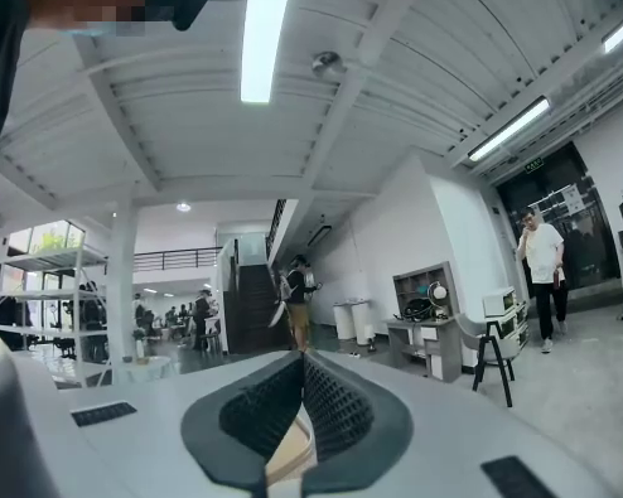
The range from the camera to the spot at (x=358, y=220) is 4.03 m.
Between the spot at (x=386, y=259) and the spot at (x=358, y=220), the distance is 1.17 m.
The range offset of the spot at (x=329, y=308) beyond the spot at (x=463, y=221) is 3.32 m.
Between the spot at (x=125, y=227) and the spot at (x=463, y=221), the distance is 4.61 m.
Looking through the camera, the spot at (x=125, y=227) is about 1.90 m away.
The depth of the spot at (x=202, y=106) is 1.47 m.
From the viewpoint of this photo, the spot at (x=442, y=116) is 1.96 m away.
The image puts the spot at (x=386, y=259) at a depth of 3.22 m.
